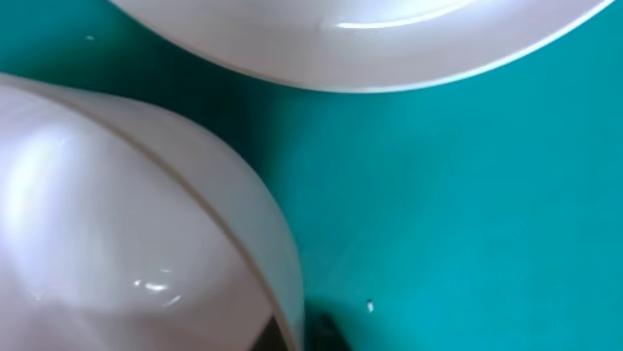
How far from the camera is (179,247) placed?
0.14 meters

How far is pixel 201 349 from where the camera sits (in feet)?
0.48

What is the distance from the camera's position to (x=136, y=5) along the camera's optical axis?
9.9 centimetres

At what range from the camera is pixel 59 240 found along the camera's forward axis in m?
0.13

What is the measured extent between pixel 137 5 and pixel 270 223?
0.08 meters

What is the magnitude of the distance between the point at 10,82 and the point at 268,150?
0.07 meters

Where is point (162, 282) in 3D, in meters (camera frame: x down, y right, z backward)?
(0.038, -0.052, -0.143)

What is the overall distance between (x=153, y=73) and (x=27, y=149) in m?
0.04

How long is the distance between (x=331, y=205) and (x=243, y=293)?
0.148 ft

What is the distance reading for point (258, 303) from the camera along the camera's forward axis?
0.15 meters

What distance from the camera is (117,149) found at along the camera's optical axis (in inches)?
5.01

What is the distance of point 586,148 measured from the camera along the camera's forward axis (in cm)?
13.7

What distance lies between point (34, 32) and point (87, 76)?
0.02 meters

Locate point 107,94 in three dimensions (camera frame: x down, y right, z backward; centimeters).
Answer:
(-2.5, -6.2, -12.5)

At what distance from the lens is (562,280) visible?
15.6 cm

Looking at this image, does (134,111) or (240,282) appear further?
(240,282)

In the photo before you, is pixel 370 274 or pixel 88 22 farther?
pixel 370 274

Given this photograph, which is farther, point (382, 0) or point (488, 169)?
point (488, 169)

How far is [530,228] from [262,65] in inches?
4.32

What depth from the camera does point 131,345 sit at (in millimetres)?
144

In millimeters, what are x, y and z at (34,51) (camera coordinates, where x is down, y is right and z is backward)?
(-36, -81, -119)
